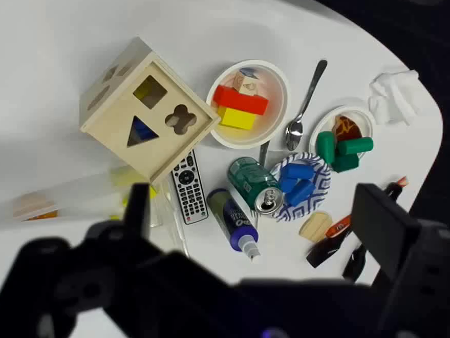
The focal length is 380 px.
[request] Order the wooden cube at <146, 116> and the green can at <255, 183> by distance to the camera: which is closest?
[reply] The wooden cube
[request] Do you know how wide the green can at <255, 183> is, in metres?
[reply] 0.063m
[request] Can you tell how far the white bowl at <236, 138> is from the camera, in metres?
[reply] 0.658m
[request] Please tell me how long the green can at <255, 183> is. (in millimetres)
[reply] 121mm
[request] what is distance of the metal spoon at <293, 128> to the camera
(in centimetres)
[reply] 70.9cm
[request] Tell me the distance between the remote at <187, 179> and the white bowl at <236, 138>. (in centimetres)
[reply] 12.1cm
